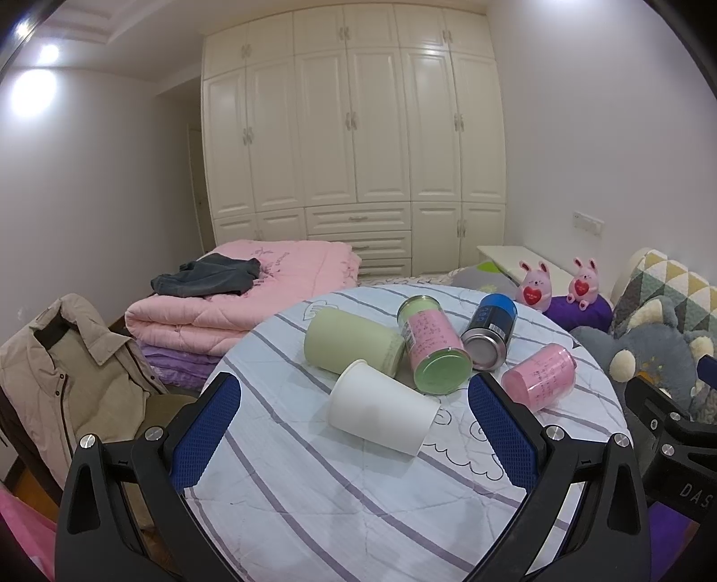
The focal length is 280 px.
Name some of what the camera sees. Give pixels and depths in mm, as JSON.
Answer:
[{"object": "white cup", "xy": [381, 408], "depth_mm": 207}, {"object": "striped quilt", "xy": [314, 502], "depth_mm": 172}]

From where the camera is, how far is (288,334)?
1.363ft

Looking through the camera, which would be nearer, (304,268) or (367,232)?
(304,268)

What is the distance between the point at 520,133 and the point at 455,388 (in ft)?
6.359

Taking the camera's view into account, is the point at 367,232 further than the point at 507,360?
Yes

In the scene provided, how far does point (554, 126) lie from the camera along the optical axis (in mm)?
1025

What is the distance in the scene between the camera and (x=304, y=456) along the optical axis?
8.46 inches

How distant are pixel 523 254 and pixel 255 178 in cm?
193.6

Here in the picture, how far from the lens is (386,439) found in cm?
20.2

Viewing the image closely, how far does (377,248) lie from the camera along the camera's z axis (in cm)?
202.6

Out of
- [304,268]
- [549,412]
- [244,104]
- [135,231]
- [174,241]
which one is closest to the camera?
[549,412]

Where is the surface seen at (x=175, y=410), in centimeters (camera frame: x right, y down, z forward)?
(-48.8, 32.2, 60.1)

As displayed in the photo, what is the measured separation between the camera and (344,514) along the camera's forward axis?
0.528 feet

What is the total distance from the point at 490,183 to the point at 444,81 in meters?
0.848

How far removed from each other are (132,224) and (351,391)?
3028 millimetres

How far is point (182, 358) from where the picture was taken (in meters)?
0.905

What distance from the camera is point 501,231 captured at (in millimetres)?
1923

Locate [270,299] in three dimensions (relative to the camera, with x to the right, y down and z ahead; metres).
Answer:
(-0.280, 0.018, 0.918)
